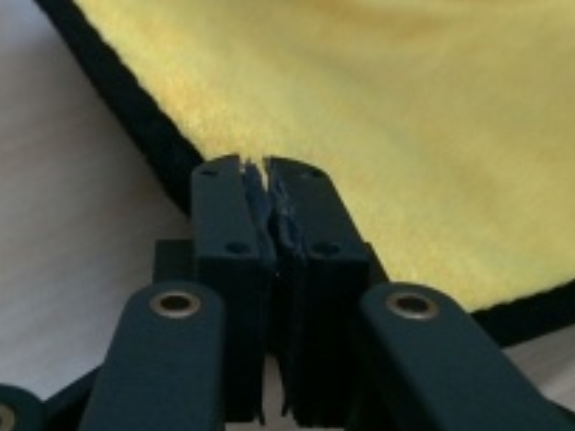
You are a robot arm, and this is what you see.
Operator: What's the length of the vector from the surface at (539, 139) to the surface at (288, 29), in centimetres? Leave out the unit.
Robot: 10.0
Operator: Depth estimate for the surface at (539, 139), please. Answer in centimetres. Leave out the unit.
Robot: 23.5
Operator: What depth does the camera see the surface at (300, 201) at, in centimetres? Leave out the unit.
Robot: 9.7
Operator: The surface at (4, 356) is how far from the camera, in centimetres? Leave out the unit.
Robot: 16.3
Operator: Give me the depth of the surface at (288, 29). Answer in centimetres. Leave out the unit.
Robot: 23.9
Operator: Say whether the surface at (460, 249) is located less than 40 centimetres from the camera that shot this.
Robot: Yes
